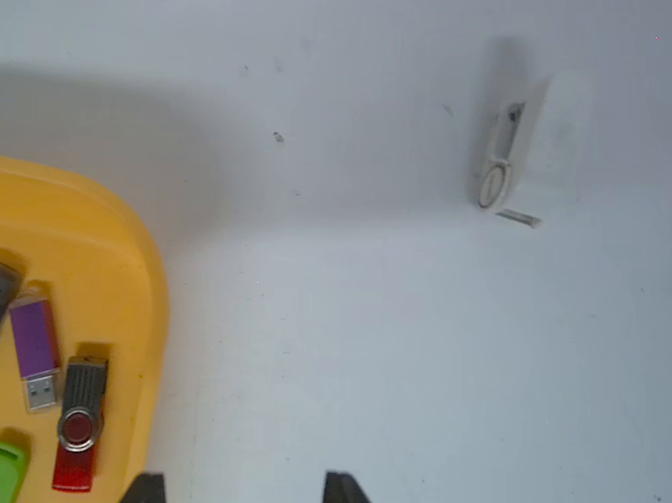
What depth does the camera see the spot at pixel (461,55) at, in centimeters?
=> 26.7
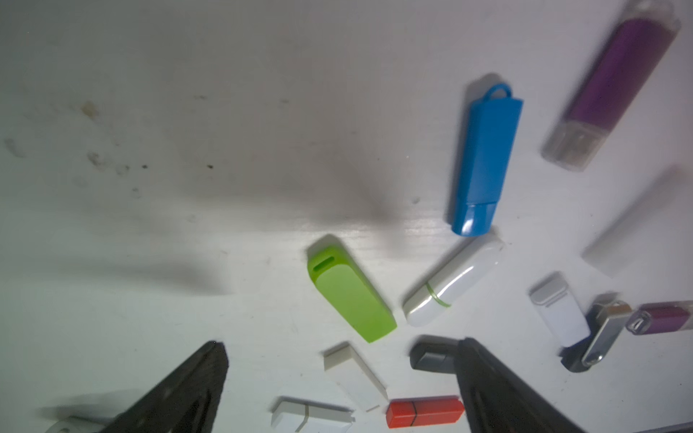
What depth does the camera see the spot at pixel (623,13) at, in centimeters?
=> 8.0
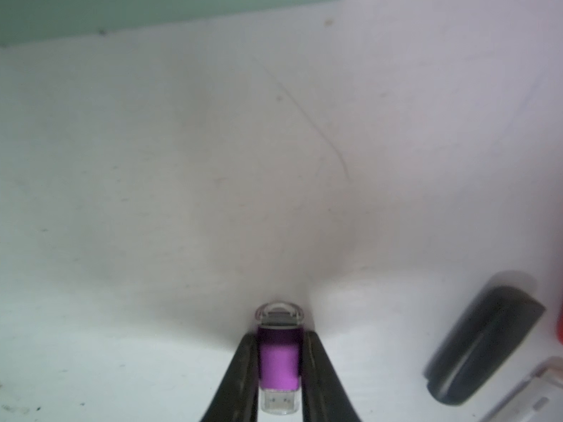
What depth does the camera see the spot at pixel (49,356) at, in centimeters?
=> 9.3
